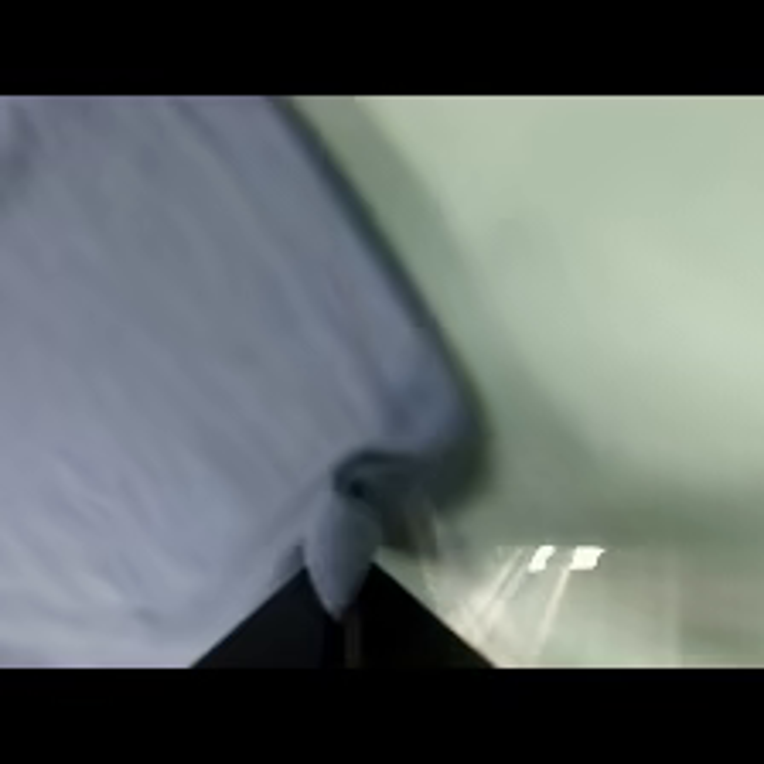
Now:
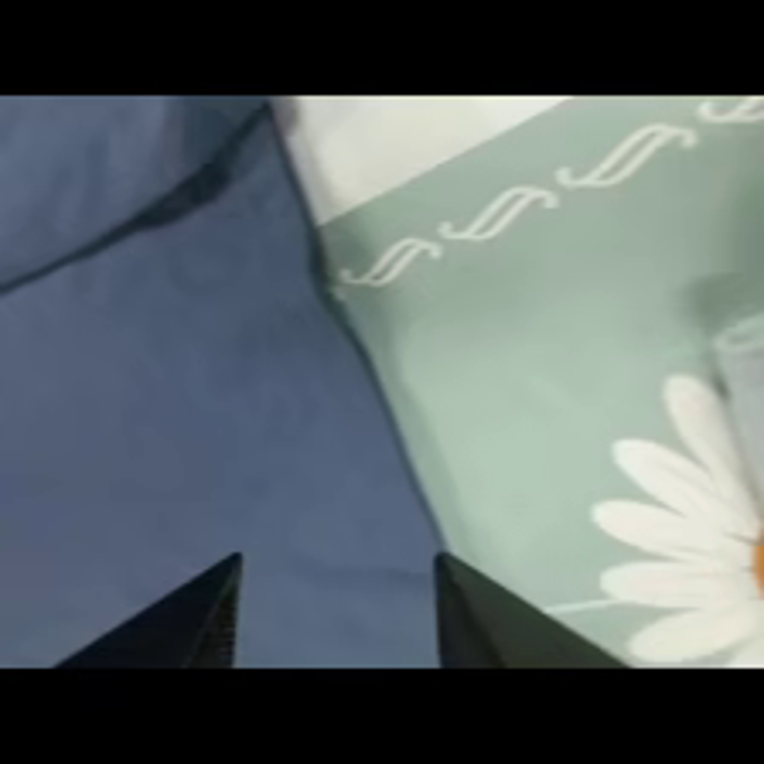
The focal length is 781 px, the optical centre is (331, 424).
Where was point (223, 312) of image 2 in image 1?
[115, 122]
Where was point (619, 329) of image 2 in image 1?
out of view
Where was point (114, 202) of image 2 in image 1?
out of view
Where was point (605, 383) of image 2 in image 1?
out of view
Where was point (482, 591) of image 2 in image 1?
on the gripper
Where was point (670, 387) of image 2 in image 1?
out of view
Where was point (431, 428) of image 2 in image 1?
[499, 302]
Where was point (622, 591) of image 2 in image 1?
out of view
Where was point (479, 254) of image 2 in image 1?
out of view
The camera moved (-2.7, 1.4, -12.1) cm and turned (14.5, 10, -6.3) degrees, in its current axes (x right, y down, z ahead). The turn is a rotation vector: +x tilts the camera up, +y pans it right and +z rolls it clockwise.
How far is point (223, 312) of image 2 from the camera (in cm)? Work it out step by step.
Same point in image 1: (115, 122)
Lens distortion: small
With the camera's turn undone = (115, 122) rotated by (-14.5, -10, 6.3) degrees = (4, 293)
Shift in x = 4 - 223 = -219 px
Pixels from centre = 4 - 331 = -327 px
Depth = (focal length * move right - pixels from centre * move ahead) / shift = (781 * (-2.7) - (-327) * (-12.1)) / (-219) = (-2108.7 - 3956.7) / (-219) = -6065.4 / (-219) = 27.7 cm
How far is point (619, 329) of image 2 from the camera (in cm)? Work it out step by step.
Same point in image 1: out of view, so can't triangulate
Depth by eye ≈ 21.4 cm
